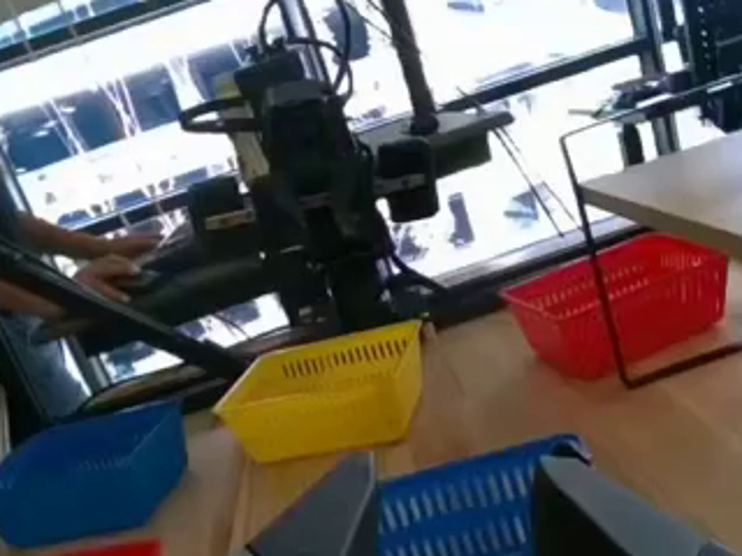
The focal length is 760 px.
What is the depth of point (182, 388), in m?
0.777
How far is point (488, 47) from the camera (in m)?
3.383
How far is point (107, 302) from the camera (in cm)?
79.4
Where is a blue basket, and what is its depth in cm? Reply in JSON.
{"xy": [82, 485], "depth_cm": 55.7}
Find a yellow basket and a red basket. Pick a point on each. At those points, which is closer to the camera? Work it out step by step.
Yellow basket: pixel (323, 397), depth: about 56.1 cm
Red basket: pixel (655, 255), depth: about 61.8 cm
Depths: 56.1 < 61.8
Closer to the camera: yellow basket
